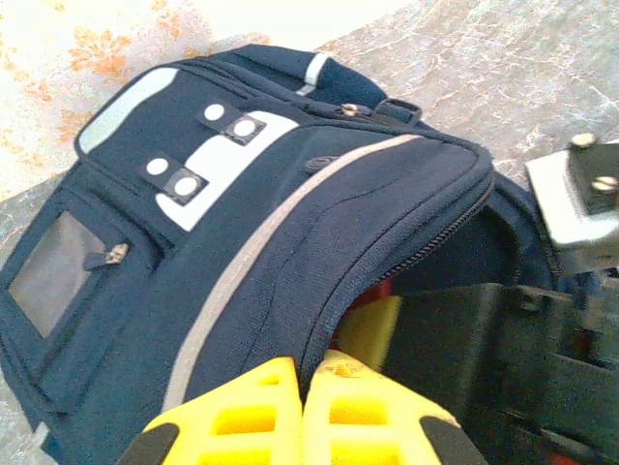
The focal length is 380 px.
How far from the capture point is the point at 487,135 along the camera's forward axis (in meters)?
0.338

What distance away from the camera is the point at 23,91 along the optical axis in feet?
1.179

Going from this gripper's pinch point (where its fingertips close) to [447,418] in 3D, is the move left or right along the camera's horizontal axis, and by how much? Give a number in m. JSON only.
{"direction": "right", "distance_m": 0.022}

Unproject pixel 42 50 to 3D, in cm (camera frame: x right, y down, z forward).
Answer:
(-23.4, -16.3, 33.6)

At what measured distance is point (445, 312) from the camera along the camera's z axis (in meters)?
0.131

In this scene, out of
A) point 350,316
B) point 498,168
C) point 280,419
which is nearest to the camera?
point 280,419

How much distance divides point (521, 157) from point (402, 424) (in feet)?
1.070

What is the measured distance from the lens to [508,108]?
34.3cm

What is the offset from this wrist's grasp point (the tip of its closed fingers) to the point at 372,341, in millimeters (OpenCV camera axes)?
(25, 6, 51)

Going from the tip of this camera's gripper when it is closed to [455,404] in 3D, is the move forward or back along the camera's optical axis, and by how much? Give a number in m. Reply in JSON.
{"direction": "forward", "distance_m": 0.024}

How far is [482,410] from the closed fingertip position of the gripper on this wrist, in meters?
0.062

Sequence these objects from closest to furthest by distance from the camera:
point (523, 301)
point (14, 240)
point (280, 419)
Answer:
1. point (280, 419)
2. point (523, 301)
3. point (14, 240)

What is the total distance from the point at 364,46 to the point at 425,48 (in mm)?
65

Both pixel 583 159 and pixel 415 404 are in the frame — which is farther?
pixel 583 159

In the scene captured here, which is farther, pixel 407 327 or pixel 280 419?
pixel 407 327

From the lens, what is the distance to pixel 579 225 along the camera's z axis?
0.422 ft

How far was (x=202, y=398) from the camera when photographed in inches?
2.77

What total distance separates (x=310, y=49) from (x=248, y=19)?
8.3 centimetres

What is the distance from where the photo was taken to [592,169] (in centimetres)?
13.1

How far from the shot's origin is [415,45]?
39.4cm

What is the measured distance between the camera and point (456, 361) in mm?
122

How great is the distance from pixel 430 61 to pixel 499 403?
1.166 feet

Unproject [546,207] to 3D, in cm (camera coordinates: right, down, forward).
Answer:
(8.8, -0.9, 13.7)

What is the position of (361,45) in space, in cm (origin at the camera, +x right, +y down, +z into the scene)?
(6.2, -20.5, 41.2)

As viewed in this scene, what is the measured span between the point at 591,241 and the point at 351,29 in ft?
1.240

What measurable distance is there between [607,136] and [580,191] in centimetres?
24.6

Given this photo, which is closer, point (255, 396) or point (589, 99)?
point (255, 396)
